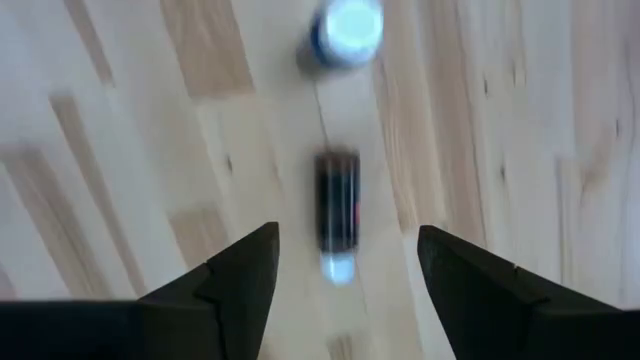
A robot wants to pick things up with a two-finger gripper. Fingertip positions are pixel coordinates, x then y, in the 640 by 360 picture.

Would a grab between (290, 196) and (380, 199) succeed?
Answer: Yes

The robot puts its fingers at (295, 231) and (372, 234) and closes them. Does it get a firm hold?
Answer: Yes

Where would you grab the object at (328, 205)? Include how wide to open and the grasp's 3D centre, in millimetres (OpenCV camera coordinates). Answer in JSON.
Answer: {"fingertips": [[302, 214], [367, 211]], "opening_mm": 53, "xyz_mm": [11, 24, 259]}

